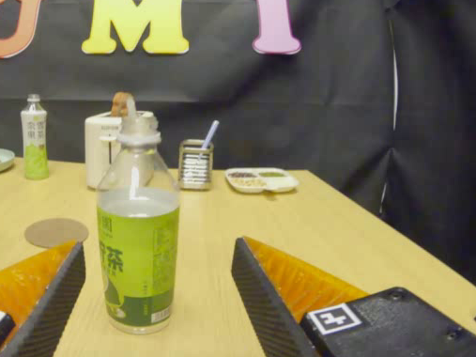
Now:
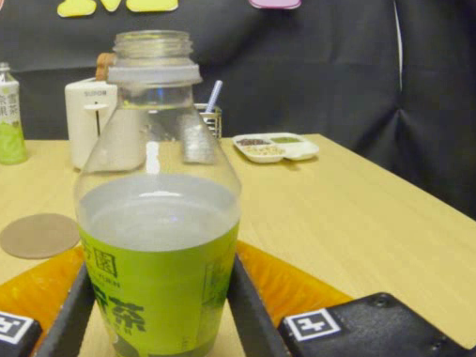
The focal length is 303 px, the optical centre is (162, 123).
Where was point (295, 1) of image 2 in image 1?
[295, 46]
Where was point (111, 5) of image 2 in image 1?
[129, 45]
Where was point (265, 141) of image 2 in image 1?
[253, 174]
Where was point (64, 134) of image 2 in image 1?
[81, 158]
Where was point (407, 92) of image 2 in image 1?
[399, 131]
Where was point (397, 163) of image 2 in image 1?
[386, 199]
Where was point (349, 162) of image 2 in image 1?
[325, 197]
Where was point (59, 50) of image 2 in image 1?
[82, 82]
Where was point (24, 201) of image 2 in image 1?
[45, 209]
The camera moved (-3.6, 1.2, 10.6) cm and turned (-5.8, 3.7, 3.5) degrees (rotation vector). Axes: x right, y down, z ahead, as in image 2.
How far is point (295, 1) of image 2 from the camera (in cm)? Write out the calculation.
Same point in image 1: (295, 46)
Lens distortion: too large to triangulate
Estimated depth ≈ 72.7 cm
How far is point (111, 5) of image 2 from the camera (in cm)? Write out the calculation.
Same point in image 1: (129, 45)
Lens distortion: too large to triangulate
Estimated depth ≈ 75.2 cm
